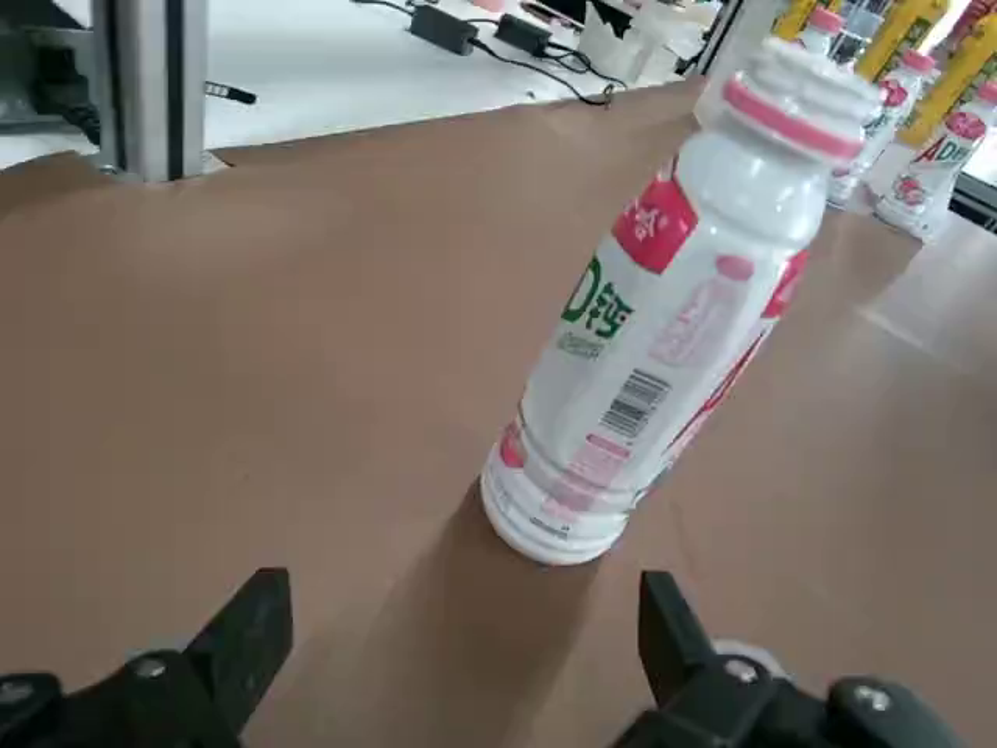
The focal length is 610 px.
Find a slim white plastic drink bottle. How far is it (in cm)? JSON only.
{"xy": [655, 335], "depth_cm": 18.2}
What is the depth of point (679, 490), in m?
0.316
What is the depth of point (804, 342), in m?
0.500
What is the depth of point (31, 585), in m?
0.185
